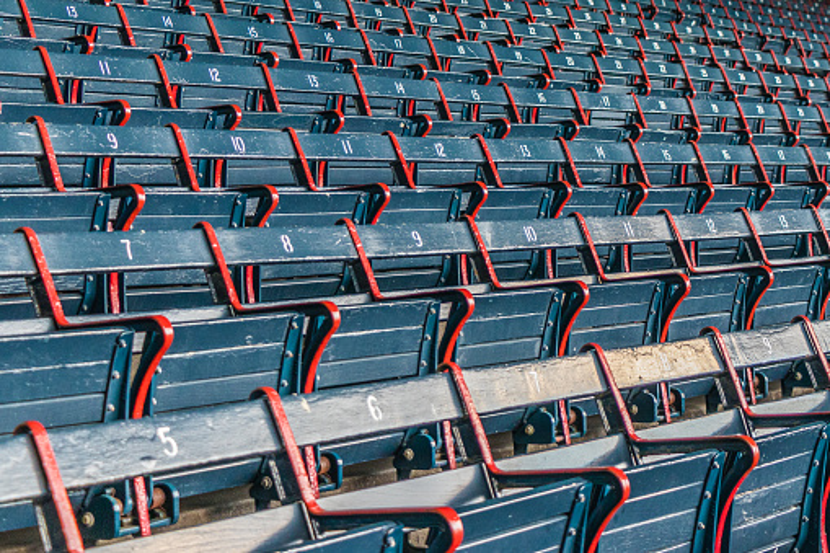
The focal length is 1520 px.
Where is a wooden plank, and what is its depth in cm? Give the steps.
Position in the image: (534, 382)
Opposite edges: (470, 390), (599, 374)
Size in pixels = sqrt((599 - 470)^2 + (390 - 374)^2) = 130 px
Real size ≈ 36.0 cm
Depth = focal length * real size / size in pixels = 1520 * 36.0 / 130 = 420.9 cm
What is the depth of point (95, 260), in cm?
432.4
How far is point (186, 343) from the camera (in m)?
4.09
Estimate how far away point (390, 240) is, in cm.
506.4
